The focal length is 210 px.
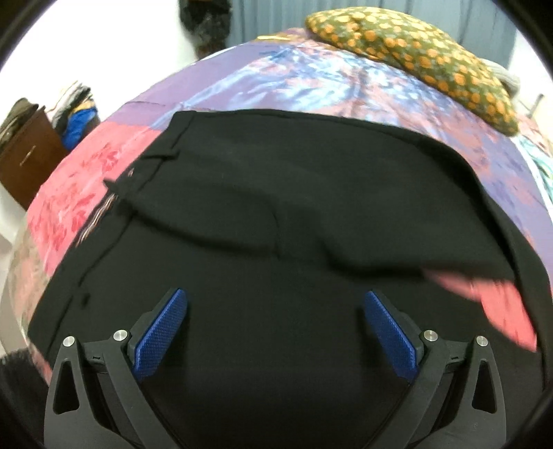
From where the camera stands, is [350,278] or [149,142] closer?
[350,278]

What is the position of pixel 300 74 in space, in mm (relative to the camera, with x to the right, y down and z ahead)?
(56, -319, 355)

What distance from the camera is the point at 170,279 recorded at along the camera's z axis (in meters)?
0.127

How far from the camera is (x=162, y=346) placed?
7.4 centimetres

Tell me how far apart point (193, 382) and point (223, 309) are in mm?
48

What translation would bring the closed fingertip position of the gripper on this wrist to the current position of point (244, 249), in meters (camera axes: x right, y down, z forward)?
(-0.019, -0.021, 0.006)

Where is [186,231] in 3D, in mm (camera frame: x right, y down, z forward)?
(-61, 2, 142)

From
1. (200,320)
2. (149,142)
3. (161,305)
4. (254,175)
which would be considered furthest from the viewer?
(149,142)

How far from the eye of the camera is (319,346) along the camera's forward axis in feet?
0.336

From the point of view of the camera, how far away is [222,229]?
5.54 inches

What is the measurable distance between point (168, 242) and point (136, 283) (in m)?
0.039

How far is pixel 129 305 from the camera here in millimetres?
115

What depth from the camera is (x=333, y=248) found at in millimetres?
129

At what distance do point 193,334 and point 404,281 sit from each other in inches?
5.49

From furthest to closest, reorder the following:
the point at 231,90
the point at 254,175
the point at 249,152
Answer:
1. the point at 231,90
2. the point at 249,152
3. the point at 254,175

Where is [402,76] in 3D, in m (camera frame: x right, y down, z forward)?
(0.423, -0.496, 0.467)

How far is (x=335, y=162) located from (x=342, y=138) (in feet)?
0.166

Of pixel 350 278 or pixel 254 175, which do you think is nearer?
pixel 350 278

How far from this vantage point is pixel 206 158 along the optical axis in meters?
0.186

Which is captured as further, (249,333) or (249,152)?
(249,152)

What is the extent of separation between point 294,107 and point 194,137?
0.486 ft

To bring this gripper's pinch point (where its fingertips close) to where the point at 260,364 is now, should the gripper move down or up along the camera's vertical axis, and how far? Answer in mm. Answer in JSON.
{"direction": "down", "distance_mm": 37}

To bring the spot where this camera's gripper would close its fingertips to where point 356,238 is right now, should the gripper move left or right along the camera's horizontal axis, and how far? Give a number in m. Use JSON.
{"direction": "right", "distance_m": 0.054}

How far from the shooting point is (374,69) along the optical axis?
450 millimetres

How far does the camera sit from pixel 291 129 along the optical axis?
0.225m

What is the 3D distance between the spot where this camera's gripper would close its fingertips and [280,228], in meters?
0.036

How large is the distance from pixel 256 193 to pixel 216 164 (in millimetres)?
56
